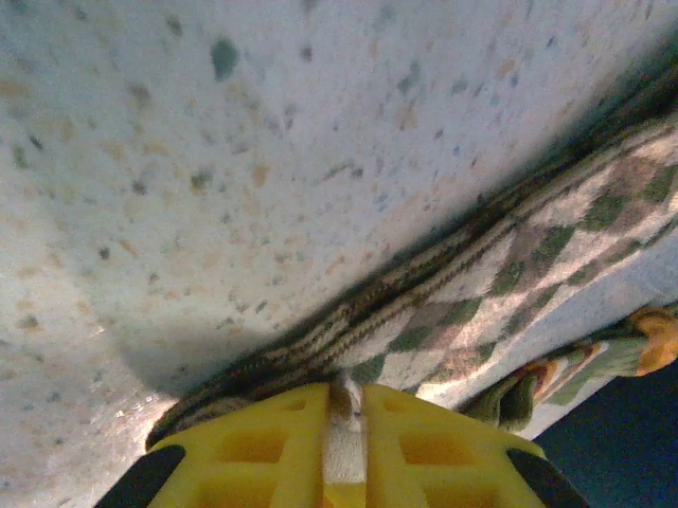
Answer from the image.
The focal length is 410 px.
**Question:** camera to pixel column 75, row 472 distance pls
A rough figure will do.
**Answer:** 9 cm

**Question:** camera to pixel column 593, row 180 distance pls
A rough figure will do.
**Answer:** 9 cm

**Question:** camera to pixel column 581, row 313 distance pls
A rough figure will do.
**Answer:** 21 cm

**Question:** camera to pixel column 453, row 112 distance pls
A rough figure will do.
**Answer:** 7 cm

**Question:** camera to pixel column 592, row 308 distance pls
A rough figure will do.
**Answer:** 22 cm

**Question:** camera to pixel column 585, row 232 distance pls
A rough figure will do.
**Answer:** 11 cm

